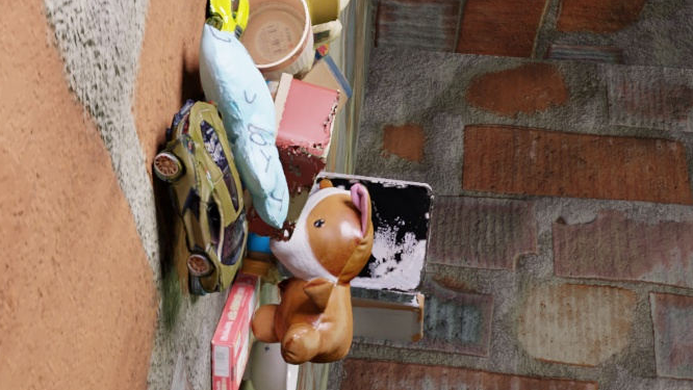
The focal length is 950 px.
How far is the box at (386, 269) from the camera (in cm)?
116.0
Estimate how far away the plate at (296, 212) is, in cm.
133.5
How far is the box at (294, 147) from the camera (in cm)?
91.3
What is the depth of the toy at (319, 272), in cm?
102.6
